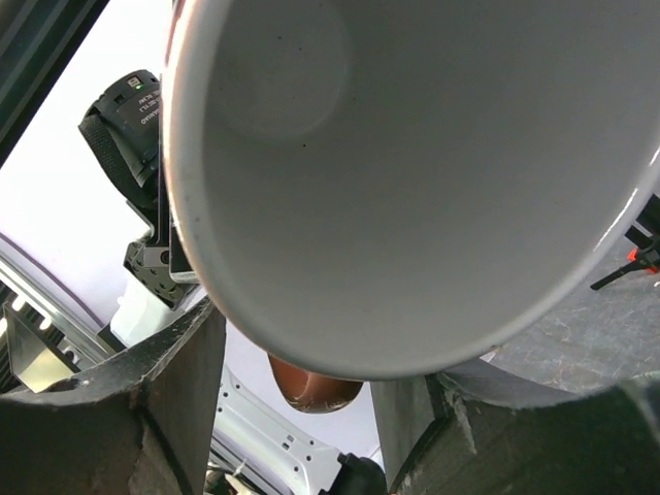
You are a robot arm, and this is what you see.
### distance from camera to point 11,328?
75 centimeters

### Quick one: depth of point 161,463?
7 centimeters

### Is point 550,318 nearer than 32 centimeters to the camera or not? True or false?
False

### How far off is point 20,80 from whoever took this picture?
198 centimeters

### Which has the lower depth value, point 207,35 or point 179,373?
Point 207,35

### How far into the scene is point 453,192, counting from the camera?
11 centimeters

